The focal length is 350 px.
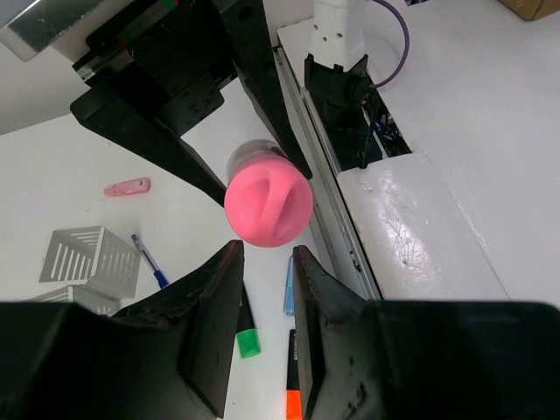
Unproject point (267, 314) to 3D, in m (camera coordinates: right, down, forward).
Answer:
(-0.018, 0.140, 0.476)

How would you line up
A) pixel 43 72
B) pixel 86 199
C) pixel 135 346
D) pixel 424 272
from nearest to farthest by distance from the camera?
pixel 135 346 < pixel 424 272 < pixel 86 199 < pixel 43 72

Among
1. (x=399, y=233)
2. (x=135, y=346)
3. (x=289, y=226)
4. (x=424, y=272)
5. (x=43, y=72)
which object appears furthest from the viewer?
(x=43, y=72)

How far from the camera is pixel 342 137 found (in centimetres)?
57.6

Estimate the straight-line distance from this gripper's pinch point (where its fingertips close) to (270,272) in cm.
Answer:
36.0

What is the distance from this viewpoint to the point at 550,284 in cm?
43.4

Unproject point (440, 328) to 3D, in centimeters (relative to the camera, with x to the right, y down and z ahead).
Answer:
(1.5, 1.1, 3.3)

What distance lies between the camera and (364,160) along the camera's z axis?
545 mm

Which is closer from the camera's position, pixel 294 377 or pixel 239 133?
pixel 294 377

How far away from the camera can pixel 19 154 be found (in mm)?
704

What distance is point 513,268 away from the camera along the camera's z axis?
17.70 inches

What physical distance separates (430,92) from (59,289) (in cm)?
64.8

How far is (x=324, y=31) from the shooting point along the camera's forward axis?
0.423 meters

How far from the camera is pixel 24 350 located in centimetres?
3.1

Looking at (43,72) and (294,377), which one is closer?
(294,377)

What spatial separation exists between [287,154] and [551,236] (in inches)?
17.45

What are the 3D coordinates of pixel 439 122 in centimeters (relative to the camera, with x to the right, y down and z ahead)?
(26.7, -15.2, 57.1)

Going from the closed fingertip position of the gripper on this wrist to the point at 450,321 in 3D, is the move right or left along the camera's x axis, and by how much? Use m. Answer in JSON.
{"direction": "right", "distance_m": 0.023}

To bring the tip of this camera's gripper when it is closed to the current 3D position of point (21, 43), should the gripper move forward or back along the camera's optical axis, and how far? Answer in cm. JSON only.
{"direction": "back", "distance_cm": 5.2}

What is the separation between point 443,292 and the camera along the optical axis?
44.7 centimetres

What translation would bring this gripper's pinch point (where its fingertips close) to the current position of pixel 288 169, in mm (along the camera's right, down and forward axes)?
(10, -36, 3)

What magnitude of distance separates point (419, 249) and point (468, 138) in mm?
215

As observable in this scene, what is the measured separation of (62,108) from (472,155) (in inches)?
33.66

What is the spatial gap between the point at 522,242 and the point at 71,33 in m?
0.539

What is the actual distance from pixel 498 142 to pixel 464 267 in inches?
8.77

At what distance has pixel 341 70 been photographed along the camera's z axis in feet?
1.476

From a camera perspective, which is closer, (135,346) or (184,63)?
(135,346)
